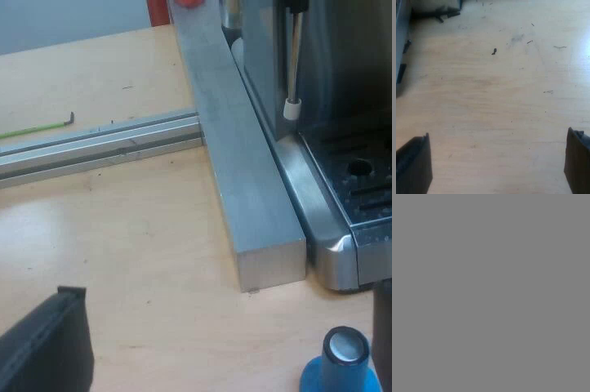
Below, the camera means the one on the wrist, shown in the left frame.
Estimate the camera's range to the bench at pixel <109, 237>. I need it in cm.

Close to 43.8 centimetres.

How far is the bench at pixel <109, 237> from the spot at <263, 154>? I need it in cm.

The distance is about 15.2 centimetres.

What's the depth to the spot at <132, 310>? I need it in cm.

It's roughly 38.2 centimetres from the lens.

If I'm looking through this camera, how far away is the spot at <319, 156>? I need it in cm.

Around 39.4 centimetres.

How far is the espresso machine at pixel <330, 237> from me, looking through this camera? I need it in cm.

34.0 centimetres from the camera.

